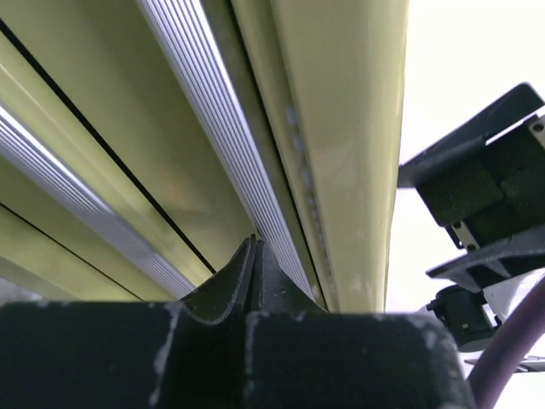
Question: what is distance of pixel x=157, y=30 to the camera
No need to be exact.
Answer: 3 in.

Question: How far away from the viewer does pixel x=500, y=244 sit? No need to be exact.
Answer: 8 in.

Question: Depth reading at pixel x=268, y=156? No need to be exact.
Answer: 5 in.

